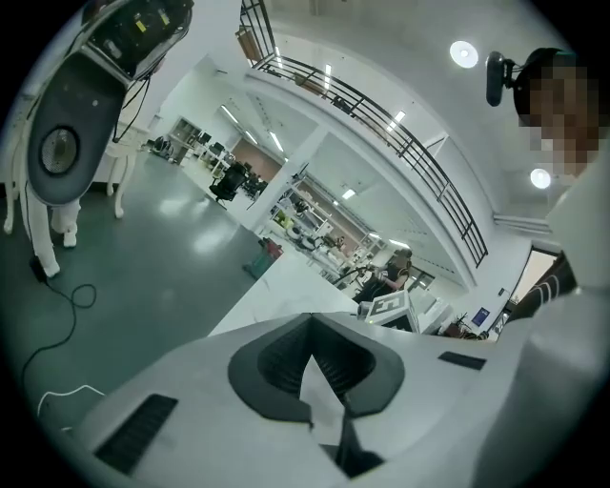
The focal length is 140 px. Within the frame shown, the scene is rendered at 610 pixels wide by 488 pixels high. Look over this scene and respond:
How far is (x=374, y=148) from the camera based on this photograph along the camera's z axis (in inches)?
85.36

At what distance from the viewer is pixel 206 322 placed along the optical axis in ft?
2.514

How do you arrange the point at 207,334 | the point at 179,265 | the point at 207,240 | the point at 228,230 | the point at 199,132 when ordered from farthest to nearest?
1. the point at 199,132
2. the point at 228,230
3. the point at 207,240
4. the point at 179,265
5. the point at 207,334

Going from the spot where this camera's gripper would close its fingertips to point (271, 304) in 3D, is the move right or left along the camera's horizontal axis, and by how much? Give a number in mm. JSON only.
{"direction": "left", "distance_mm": 93}

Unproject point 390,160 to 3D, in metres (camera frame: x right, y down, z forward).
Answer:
(1.442, -1.463, 2.144)

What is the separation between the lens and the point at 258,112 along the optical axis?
323.5 cm

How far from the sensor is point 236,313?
0.222 meters

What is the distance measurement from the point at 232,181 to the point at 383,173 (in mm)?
3134

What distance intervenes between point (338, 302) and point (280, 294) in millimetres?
344

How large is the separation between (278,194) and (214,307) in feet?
6.624

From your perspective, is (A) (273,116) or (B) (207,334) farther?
(A) (273,116)

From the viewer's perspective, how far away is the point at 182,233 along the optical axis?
4.025 feet

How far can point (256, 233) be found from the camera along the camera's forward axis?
2.832 metres

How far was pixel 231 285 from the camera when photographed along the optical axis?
4.013 feet

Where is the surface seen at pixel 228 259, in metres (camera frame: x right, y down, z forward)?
(-0.899, 0.185, 1.490)

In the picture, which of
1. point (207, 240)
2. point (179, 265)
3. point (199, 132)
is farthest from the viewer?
point (199, 132)

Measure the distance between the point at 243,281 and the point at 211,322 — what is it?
61.2 centimetres

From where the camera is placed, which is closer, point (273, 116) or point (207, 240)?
point (207, 240)

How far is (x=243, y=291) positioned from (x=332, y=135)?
3067mm

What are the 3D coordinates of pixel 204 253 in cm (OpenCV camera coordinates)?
(-105.4, 9.9, 127.7)

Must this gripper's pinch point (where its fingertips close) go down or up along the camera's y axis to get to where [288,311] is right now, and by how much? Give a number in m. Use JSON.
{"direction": "down", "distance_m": 0.089}

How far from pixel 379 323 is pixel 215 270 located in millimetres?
1452

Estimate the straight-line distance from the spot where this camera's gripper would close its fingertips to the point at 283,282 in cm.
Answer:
34.0

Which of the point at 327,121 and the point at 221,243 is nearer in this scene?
the point at 221,243

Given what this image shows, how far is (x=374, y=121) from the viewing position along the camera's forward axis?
2263mm

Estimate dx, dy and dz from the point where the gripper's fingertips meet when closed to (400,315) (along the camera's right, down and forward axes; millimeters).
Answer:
(101, 32, 33)

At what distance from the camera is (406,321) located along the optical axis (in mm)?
139
